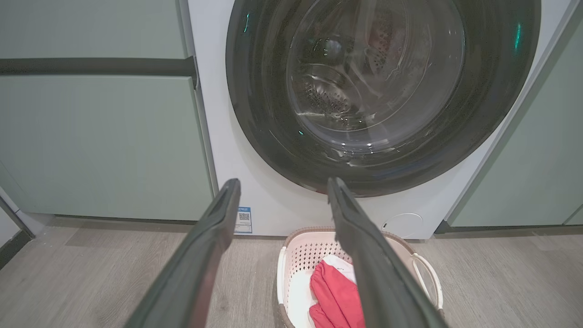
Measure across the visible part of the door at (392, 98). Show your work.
Actual span ≈ 47.8 cm
Edges: (231, 98), (513, 98)
Span in the image = 513 - 231 = 282 px
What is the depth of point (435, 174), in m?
0.457
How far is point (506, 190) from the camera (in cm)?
56.0
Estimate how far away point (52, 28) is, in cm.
33.9
